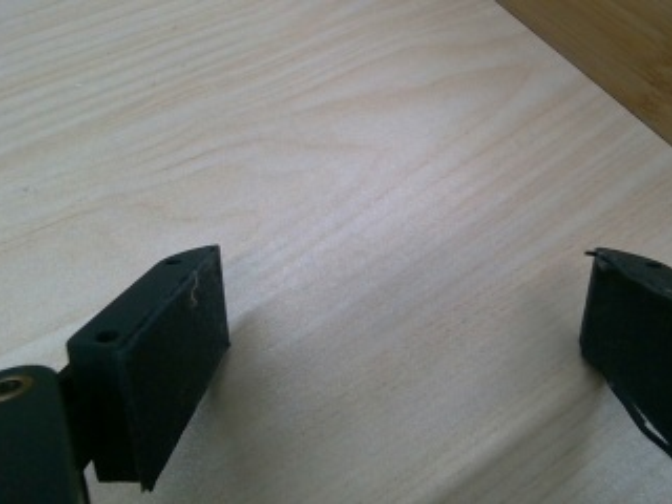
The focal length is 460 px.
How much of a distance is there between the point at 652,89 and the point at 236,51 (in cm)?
12.4

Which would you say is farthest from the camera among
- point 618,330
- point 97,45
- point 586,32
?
point 97,45

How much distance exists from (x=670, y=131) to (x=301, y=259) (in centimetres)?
10.7

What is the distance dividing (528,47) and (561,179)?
5.3 cm

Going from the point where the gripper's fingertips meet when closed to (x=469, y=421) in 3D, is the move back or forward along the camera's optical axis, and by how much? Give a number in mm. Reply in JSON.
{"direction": "back", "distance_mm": 21}

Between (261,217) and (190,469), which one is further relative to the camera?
(261,217)

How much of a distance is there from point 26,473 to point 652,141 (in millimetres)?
151

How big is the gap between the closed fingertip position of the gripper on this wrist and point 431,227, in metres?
0.015

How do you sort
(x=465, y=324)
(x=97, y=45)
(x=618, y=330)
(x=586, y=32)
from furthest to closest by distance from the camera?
(x=97, y=45), (x=586, y=32), (x=465, y=324), (x=618, y=330)

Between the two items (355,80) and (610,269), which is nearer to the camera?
(610,269)

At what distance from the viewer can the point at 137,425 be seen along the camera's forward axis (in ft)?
0.214

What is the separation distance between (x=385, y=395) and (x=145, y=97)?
0.371 ft

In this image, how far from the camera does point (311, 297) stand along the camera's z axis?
0.352ft

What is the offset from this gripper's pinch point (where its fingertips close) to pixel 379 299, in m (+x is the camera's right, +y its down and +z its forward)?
(-0.007, 0.003, -0.007)

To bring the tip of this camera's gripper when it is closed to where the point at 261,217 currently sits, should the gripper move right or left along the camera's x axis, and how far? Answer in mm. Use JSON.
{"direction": "left", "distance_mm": 36}

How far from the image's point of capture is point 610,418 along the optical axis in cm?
8.9

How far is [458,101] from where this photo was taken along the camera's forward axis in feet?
0.438

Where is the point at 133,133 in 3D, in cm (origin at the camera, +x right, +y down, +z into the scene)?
(-5.8, -3.4, 13.5)

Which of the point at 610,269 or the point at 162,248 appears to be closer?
the point at 610,269

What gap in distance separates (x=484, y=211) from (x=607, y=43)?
6.3 centimetres

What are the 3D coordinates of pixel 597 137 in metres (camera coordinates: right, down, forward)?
(0.074, -0.033, 0.124)

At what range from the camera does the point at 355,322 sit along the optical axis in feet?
0.339

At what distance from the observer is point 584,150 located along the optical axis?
0.401 ft

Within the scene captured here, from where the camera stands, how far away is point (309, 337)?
0.337 feet

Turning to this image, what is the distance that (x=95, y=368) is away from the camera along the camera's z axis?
0.206 ft

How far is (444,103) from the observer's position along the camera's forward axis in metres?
0.134

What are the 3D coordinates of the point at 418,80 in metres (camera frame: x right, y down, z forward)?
(0.026, -0.053, 0.139)
